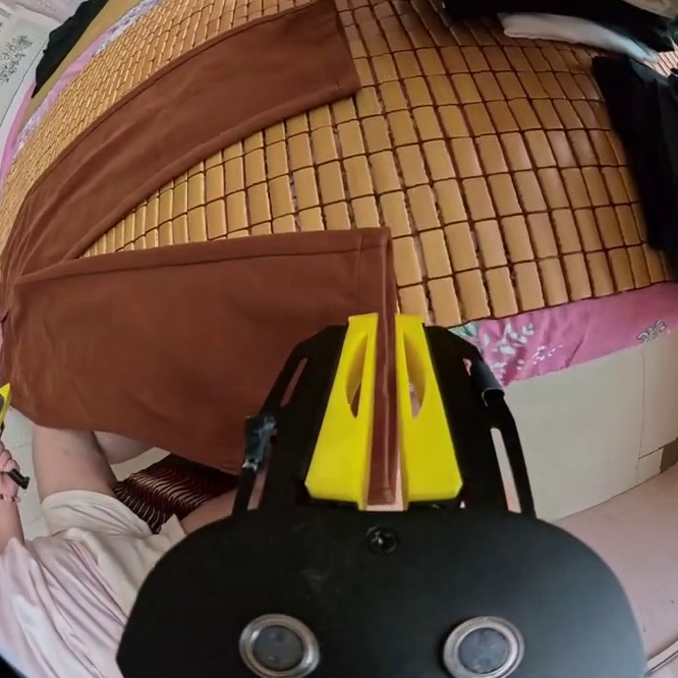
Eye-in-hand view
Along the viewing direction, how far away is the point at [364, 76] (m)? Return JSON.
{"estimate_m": 0.234}
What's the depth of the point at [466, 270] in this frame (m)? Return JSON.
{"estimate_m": 0.232}
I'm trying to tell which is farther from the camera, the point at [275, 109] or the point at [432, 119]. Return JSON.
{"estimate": "point at [275, 109]"}
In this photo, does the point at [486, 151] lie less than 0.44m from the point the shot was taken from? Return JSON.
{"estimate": true}
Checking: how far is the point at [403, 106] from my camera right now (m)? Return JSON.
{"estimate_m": 0.229}
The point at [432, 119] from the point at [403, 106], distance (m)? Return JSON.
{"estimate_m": 0.034}
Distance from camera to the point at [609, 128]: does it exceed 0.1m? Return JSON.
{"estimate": true}
